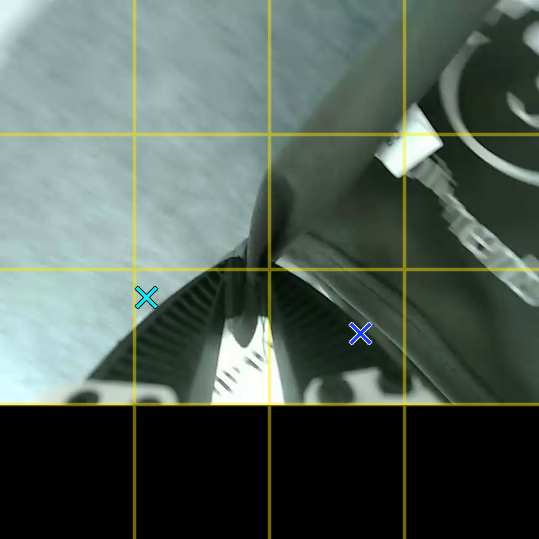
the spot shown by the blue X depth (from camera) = 9.2 cm
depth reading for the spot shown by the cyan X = 21.1 cm
